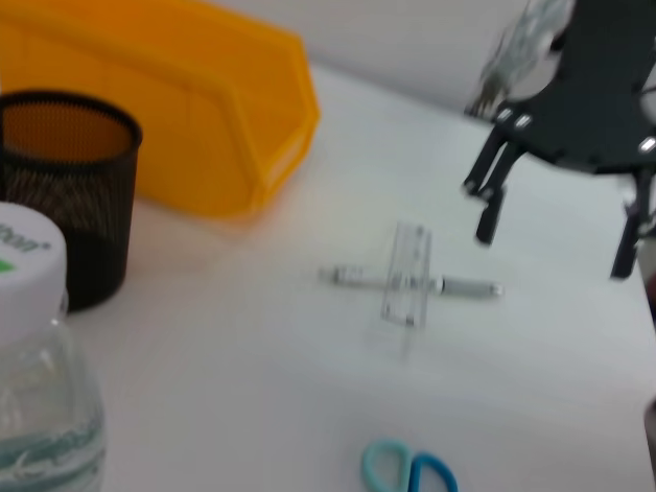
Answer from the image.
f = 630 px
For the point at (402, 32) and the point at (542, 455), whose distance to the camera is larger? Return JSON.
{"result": "point at (402, 32)"}
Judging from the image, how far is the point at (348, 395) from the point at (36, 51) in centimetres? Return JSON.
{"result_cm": 30.6}
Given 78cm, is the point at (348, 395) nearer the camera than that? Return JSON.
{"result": true}
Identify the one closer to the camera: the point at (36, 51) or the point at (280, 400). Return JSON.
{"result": "point at (280, 400)"}
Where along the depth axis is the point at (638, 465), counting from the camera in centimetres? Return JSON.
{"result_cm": 39.3}
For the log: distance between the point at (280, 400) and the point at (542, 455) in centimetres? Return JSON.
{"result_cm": 15.8}
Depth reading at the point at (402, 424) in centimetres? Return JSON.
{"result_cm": 36.6}
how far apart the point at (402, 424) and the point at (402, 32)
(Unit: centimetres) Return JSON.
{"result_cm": 56.8}
